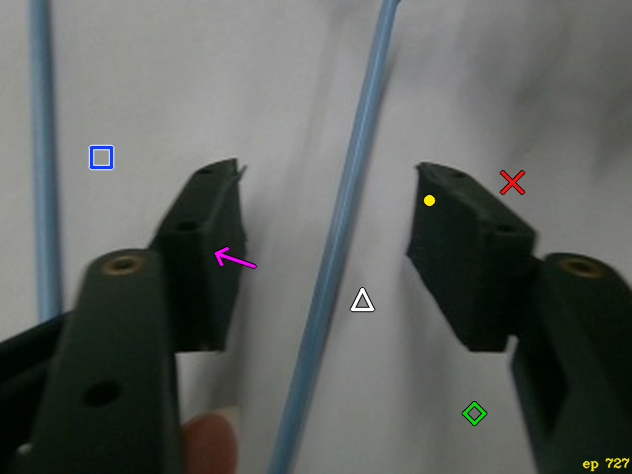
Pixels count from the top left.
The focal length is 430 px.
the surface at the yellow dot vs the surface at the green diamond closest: The surface at the yellow dot.
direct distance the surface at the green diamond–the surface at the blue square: 127 millimetres.
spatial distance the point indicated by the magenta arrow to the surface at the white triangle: 53 millimetres.
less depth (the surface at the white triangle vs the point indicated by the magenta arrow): The point indicated by the magenta arrow.
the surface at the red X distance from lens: 141 millimetres.
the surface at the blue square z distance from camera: 119 millimetres.
